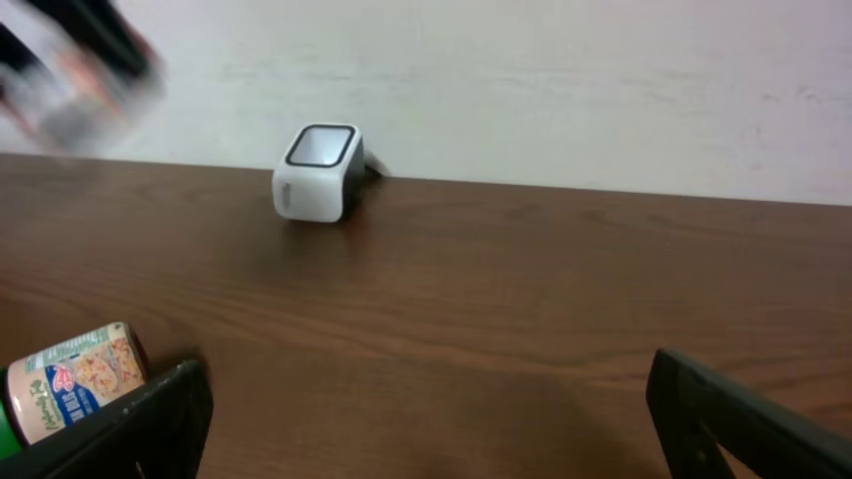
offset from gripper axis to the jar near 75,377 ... 20 cm to the left / 10 cm down
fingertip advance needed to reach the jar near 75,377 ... 11 cm
